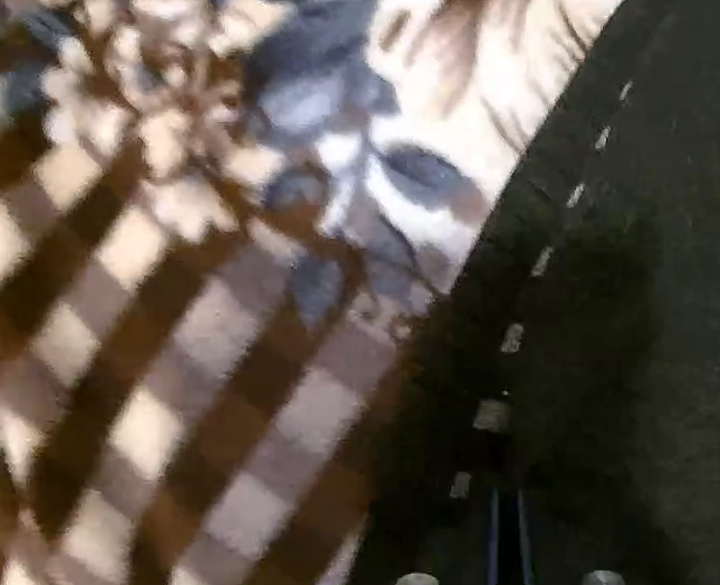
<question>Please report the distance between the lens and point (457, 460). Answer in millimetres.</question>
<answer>Roughly 125 millimetres from the viewpoint.</answer>
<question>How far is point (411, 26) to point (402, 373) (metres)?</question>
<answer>It's about 0.098 metres.</answer>
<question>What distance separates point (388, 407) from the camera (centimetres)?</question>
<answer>The camera is 12.7 centimetres from point (388, 407).</answer>
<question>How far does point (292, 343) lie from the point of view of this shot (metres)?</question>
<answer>Estimated at 0.128 metres.</answer>
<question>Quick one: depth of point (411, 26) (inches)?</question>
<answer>The depth is 5.7 inches.</answer>
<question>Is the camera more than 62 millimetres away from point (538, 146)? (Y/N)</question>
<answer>Y.</answer>
